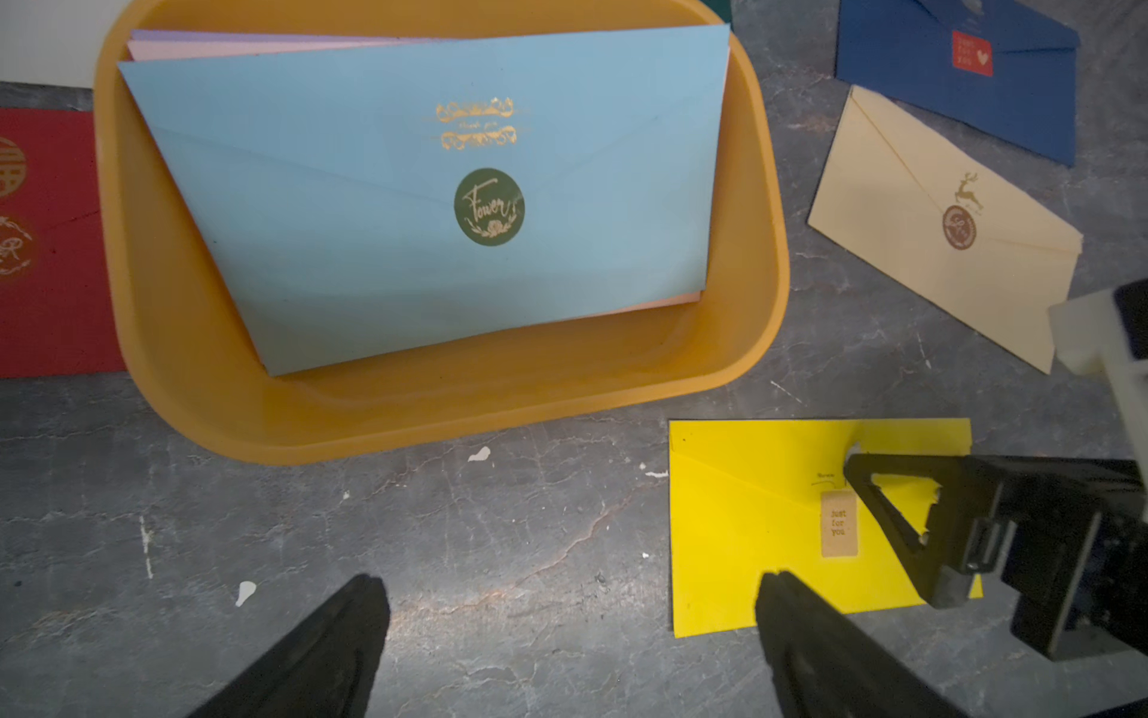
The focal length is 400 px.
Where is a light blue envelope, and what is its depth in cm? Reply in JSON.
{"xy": [324, 151], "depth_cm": 15.0}
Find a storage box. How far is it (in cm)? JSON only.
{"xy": [488, 382], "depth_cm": 20.7}
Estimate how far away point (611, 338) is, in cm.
22.4
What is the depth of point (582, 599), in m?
0.213
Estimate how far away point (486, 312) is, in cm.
19.4
